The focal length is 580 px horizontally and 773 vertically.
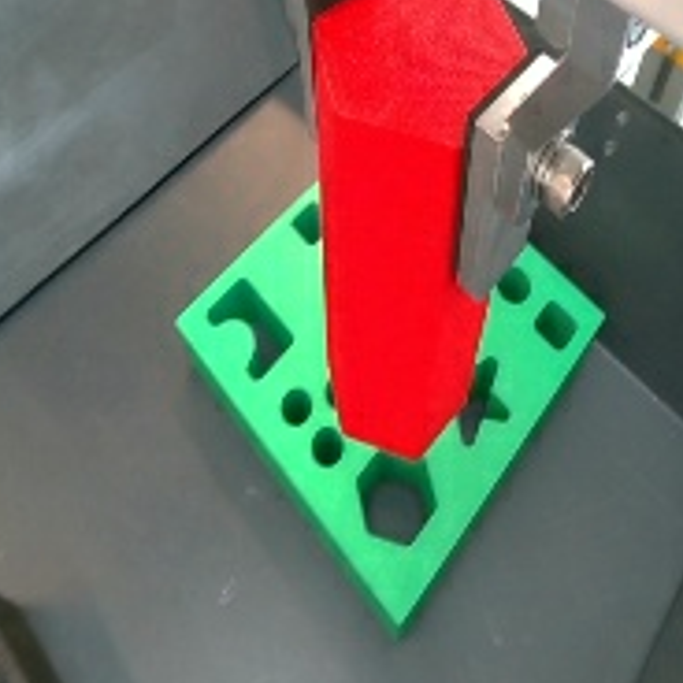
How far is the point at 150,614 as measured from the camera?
16.19 inches

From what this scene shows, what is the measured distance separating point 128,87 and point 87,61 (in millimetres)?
36

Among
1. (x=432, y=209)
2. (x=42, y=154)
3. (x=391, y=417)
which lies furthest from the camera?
(x=42, y=154)

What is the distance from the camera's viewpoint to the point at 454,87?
0.12m

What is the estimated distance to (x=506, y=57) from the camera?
12.6cm

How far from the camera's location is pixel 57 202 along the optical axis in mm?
515

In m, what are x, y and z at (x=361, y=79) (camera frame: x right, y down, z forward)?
(0.004, -0.042, 0.122)

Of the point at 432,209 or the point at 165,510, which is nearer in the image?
the point at 432,209

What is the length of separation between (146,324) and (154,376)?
39mm

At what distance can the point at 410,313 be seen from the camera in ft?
0.48

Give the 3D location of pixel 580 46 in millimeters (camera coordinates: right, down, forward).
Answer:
(40, -37, 92)

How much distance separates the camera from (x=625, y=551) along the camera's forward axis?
40.8cm

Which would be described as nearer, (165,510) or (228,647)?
(228,647)

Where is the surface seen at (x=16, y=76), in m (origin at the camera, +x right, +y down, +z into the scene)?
(-0.274, -0.169, 0.497)

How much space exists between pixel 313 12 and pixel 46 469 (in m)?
0.41

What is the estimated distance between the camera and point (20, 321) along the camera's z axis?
1.658 ft

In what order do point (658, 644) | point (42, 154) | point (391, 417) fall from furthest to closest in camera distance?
point (42, 154), point (658, 644), point (391, 417)

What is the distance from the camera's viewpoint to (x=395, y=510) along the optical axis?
424 millimetres

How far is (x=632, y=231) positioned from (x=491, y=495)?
0.594 ft

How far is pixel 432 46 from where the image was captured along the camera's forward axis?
0.421ft

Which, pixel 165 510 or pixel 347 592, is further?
pixel 165 510

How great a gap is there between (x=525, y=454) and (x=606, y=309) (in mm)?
114

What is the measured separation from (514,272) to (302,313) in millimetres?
169
